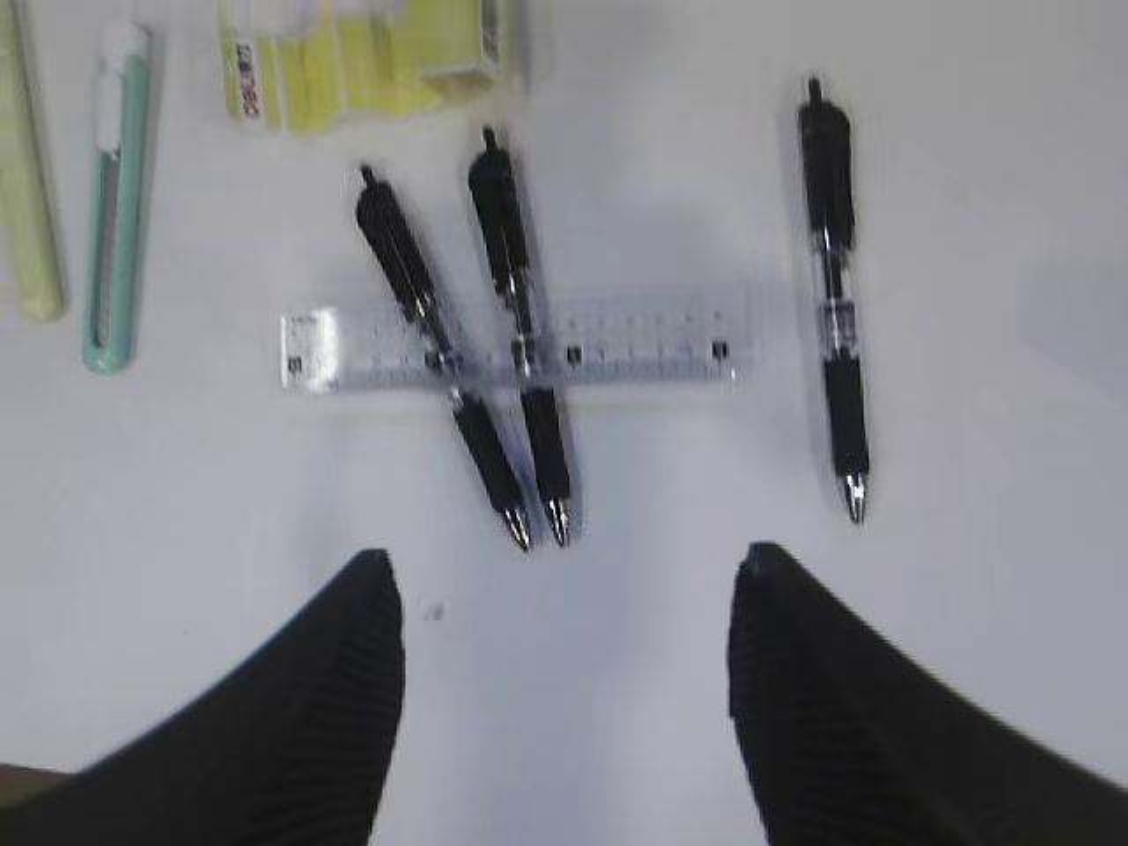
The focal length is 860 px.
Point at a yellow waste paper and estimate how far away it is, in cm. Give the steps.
Pixel: (314, 62)
Opposite edges: (224, 66), (513, 66)
Span in the image = 513 - 224 = 289 px
Actual span ~ 10.6 cm
Depth = focal length * actual span / span in the image = 860 * 10.6 / 289 = 31.5 cm
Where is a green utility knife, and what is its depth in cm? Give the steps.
Pixel: (124, 74)
Opposite edges: (95, 197), (140, 199)
Span in the image = sqrt((140 - 95)**2 + (199 - 197)**2) = 45 px
Actual span ~ 1.7 cm
Depth = focal length * actual span / span in the image = 860 * 1.7 / 45 = 32.5 cm
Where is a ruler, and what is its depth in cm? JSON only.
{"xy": [640, 335], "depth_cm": 29.8}
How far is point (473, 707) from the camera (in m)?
0.309
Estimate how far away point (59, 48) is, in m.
0.337
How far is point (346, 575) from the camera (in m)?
0.105
